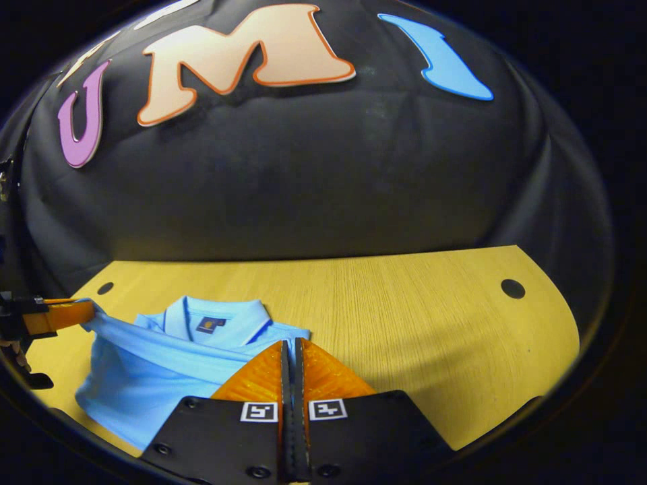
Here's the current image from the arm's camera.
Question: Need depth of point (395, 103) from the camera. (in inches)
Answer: 9.4 inches

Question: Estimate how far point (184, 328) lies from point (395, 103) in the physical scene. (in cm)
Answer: 48.1 centimetres

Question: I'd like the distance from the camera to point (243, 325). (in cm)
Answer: 24.9 centimetres

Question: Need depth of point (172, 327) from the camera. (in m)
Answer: 0.232 metres

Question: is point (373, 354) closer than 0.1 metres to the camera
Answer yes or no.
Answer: no

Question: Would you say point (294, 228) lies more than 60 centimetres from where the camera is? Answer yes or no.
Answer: no

